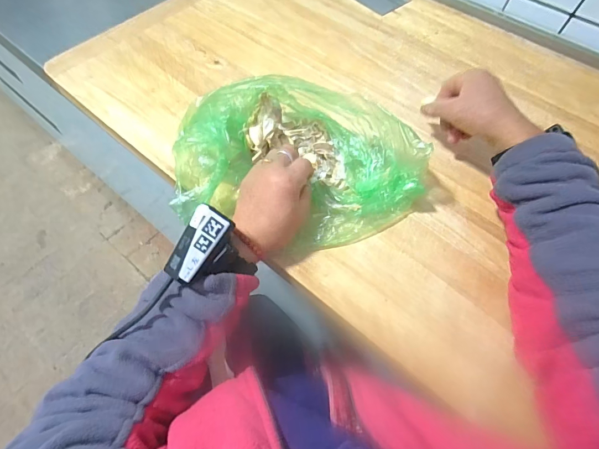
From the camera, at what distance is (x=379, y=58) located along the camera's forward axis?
0.565 metres

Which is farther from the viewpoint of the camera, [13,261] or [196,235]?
[13,261]

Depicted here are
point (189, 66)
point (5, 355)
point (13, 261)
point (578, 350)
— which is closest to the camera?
point (578, 350)

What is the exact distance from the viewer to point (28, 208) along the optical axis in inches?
52.55

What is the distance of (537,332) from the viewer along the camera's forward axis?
0.314 metres

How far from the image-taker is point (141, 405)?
0.888 feet

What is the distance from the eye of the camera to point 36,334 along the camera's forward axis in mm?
1145

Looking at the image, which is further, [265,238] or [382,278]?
[382,278]

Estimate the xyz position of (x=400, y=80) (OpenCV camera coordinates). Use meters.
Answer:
(0.158, -0.227, 0.541)

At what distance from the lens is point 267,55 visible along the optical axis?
1.812ft

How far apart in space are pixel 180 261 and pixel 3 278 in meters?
1.336

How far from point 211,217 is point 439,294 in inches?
9.83

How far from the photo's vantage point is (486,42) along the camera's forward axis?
0.602 m

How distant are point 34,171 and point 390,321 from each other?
1664 millimetres

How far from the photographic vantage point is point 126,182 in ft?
4.637

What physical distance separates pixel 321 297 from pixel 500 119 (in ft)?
0.873

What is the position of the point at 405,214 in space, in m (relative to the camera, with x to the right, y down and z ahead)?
(0.127, -0.013, 0.418)

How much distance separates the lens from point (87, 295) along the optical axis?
1.232 meters

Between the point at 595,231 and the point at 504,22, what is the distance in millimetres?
503

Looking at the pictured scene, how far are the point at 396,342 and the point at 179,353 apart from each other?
8.02 inches

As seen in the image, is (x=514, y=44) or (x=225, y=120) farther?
(x=514, y=44)

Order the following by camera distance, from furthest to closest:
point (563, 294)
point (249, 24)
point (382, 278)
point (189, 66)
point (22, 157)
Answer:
point (22, 157) → point (249, 24) → point (189, 66) → point (382, 278) → point (563, 294)

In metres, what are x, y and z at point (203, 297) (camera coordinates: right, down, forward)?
(-0.086, 0.065, 0.308)
